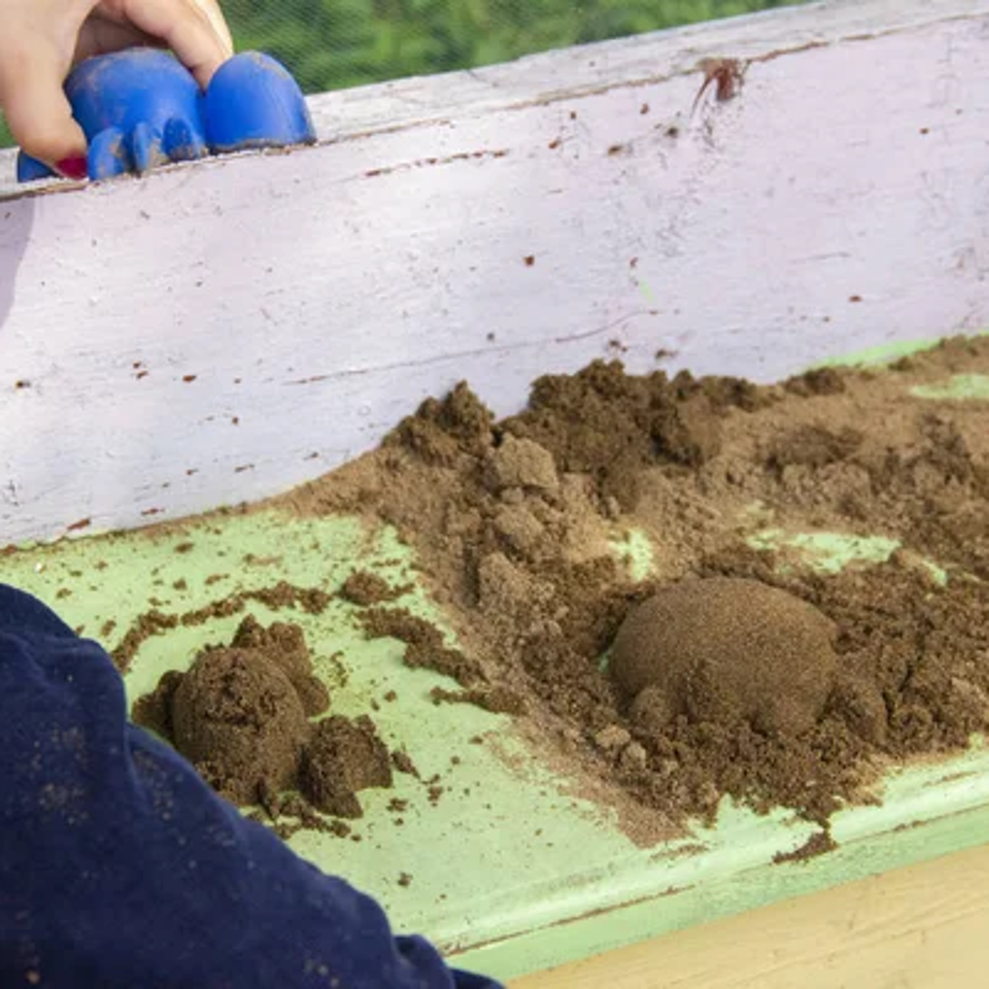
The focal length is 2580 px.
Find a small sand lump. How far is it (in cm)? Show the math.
Position in the image: (728, 656)
Edges: (614, 644), (834, 666)
Apparent span = sqrt((834 - 614)**2 + (666 - 644)**2) = 221 px
Physical span ~ 7.2 cm
Depth = focal length * physical span / apparent span = 2580 * 7.2 / 221 = 84.1 cm
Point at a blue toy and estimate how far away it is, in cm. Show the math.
Position in the image: (176, 112)
Edges: (21, 154), (302, 100)
Apparent span = sqrt((302 - 21)**2 + (154 - 100)**2) = 286 px
Physical span ~ 9.9 cm
Depth = focal length * physical span / apparent span = 2580 * 9.9 / 286 = 89.3 cm
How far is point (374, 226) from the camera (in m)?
0.952
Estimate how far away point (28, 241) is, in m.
0.903
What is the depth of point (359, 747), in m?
0.836
